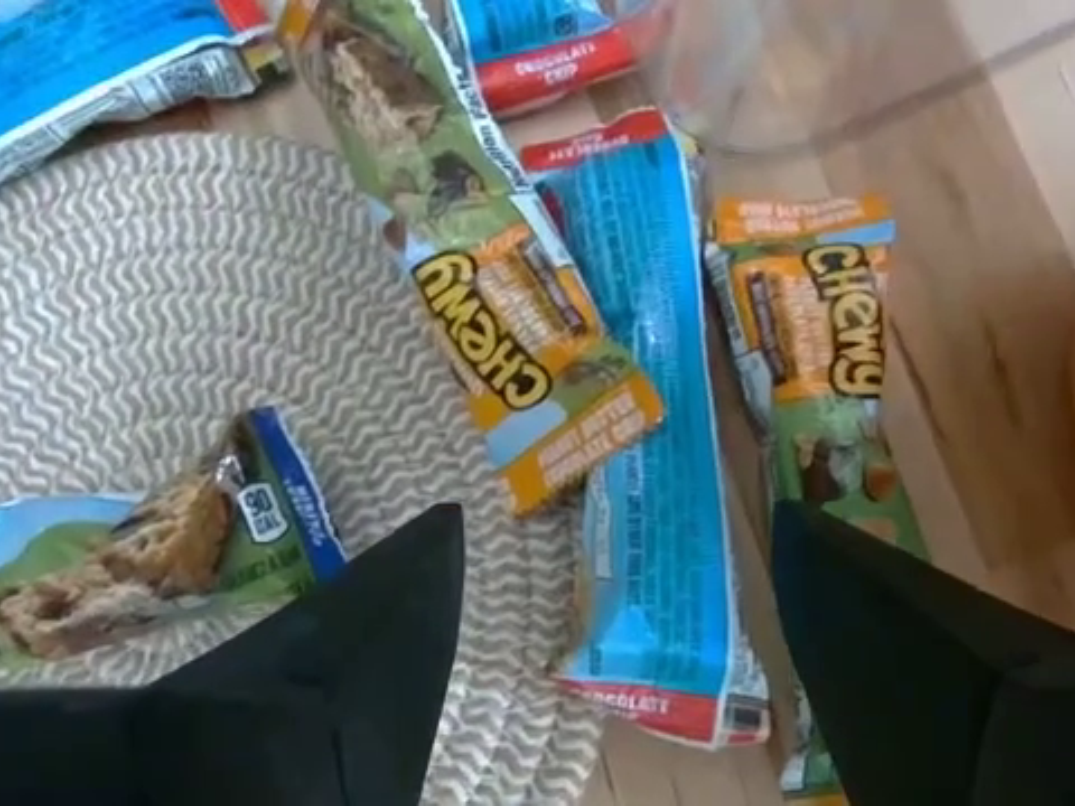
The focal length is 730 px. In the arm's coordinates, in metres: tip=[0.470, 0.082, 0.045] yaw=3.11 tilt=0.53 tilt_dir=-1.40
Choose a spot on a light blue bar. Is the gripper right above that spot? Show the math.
Light blue bar: pixel (666, 538)
Going straight down, the gripper lands at: (629, 525)
Error right in the image ~ 0.007 m
Error up in the image ~ -0.002 m
Image right, in the arm's axes = (cos(yaw), sin(yaw)) = (cos(3.11), sin(3.11)) = (-1.000, 0.032)
Image up, in the arm's axes = (-sin(yaw), cos(yaw)) = (-0.032, -1.000)
Move = error right * image right + error up * image up = 0.007 * (-1.000, 0.032) + (-0.002) * (-0.032, -1.000) = (-0.007, 0.002) m
Goal = tip + move = (0.470, 0.082) + (-0.007, 0.002) = (0.463, 0.084) m
Distance to move = sqrt((-0.007)**2 + 0.002**2) = 0.007 m
Lined up (within 0.02 m)? 0.007 < 0.02, so yes
